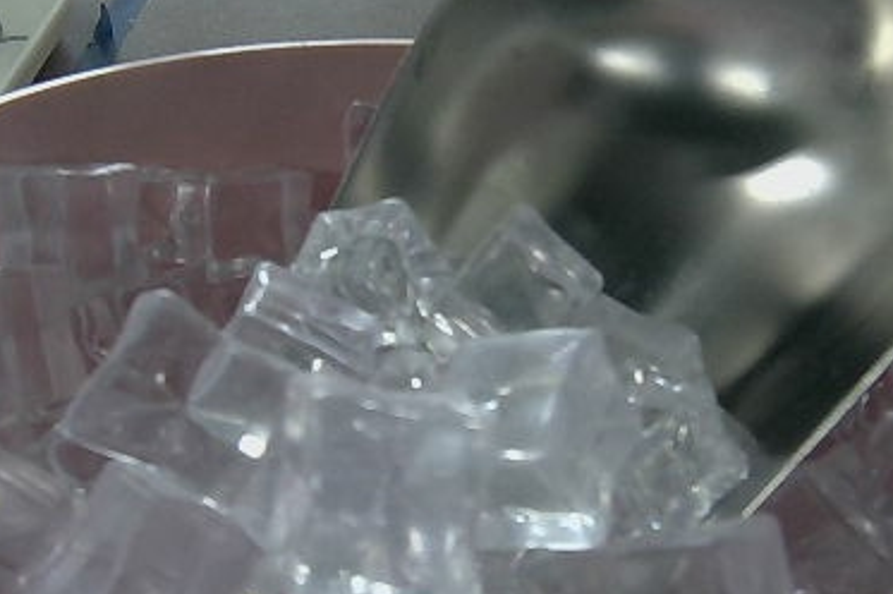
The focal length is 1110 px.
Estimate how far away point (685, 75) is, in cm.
18.0
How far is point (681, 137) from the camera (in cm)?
18.0
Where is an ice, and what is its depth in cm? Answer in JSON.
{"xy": [372, 535], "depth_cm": 12.7}
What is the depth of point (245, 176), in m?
0.228
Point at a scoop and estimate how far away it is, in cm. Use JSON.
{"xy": [743, 61], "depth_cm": 17.9}
